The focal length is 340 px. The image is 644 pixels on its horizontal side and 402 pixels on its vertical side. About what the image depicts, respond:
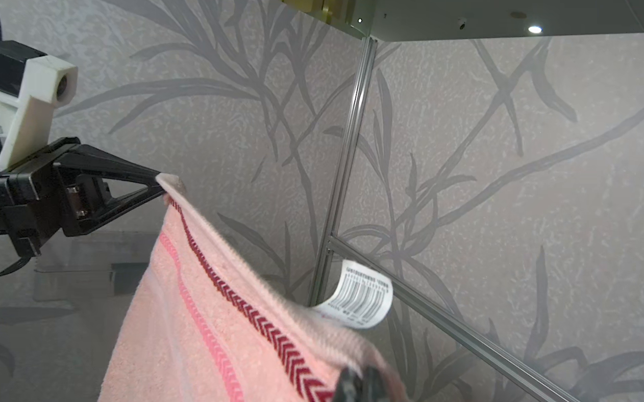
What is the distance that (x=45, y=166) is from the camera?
29.6cm

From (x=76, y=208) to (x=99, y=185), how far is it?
0.026m

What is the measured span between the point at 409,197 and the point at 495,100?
28.7 centimetres

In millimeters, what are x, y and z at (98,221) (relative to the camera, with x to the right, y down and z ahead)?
(-199, 17, 334)

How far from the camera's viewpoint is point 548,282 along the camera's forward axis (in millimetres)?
575

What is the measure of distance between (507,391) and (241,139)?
746 mm

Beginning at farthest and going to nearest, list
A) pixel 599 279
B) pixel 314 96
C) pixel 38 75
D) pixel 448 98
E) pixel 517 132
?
pixel 314 96
pixel 448 98
pixel 517 132
pixel 599 279
pixel 38 75

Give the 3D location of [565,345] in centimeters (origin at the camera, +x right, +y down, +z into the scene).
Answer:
(41.2, 22.8, 55.3)

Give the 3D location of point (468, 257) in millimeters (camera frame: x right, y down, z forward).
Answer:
(309, 110, 702)

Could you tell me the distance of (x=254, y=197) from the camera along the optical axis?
0.904 metres

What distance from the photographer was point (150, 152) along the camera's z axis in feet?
2.455

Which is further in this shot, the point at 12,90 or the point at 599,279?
the point at 599,279

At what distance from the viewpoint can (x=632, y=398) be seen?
0.480 m

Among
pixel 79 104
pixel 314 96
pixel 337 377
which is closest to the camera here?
pixel 337 377

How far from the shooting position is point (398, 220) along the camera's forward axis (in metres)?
0.862

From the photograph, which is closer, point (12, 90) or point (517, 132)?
point (12, 90)

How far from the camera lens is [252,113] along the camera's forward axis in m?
0.838

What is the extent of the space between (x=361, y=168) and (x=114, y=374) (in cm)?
77.2

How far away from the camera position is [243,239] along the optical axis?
92.5 cm

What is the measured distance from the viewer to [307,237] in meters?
1.035

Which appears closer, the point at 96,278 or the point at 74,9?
the point at 74,9

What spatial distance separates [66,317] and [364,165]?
73.3cm

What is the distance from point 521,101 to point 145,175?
62.7 cm
